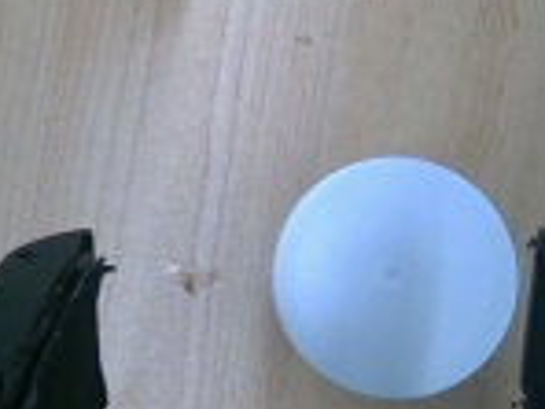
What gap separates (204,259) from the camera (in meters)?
0.19

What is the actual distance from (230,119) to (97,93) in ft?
0.11

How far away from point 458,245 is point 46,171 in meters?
0.11

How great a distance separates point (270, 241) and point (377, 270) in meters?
0.06

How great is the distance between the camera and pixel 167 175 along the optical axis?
192mm

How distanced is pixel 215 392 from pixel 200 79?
75mm

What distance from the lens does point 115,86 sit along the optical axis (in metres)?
0.20

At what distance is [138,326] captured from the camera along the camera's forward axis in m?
0.19

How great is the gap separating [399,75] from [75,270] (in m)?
0.12

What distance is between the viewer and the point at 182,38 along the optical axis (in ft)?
0.64

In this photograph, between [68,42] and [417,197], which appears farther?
[68,42]

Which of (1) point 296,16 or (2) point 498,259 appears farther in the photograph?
(1) point 296,16

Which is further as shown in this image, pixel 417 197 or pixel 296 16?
pixel 296 16

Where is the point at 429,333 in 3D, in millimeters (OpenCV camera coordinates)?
(25, 21, 131)

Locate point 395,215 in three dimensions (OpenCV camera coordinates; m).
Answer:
(0.020, 0.002, 0.135)

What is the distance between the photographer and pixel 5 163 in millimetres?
195

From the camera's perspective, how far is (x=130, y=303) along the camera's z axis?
0.19m

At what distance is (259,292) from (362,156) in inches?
1.57

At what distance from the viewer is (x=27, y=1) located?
199mm

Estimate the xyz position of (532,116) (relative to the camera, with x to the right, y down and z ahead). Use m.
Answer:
(0.059, -0.020, 0.187)

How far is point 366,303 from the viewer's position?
13.2 cm
